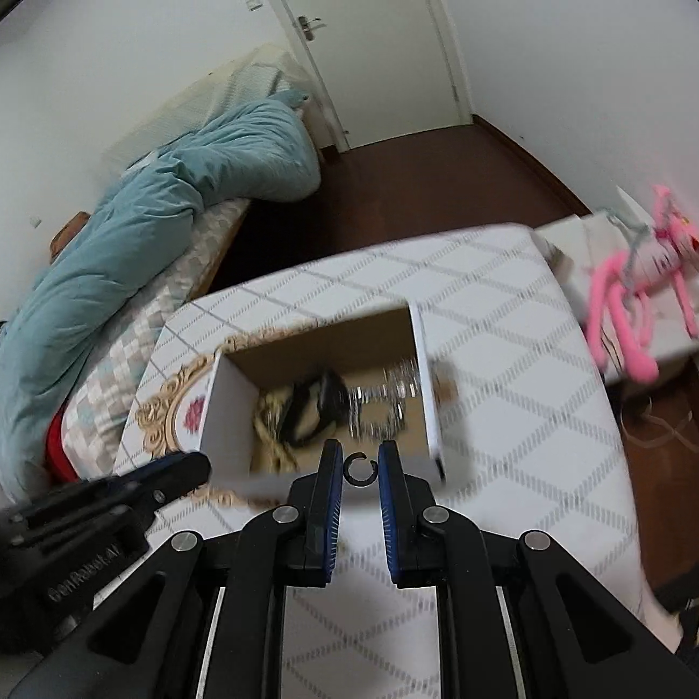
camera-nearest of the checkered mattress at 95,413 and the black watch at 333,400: the black watch
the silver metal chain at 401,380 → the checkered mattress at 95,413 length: 466 mm
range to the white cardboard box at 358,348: 285 mm
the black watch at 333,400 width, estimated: 70 mm
